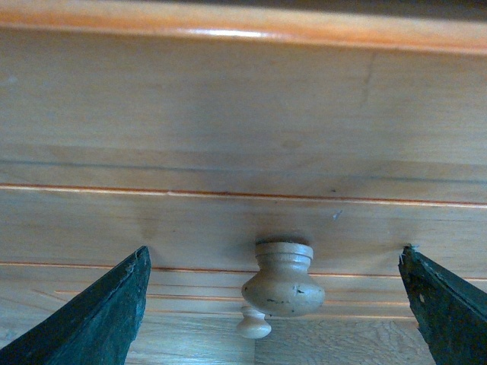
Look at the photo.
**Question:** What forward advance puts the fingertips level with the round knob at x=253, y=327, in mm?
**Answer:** 60

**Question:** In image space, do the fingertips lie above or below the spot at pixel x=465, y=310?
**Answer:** above

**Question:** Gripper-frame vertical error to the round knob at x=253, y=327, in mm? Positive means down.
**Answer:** 125

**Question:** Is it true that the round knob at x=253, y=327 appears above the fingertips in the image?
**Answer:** no

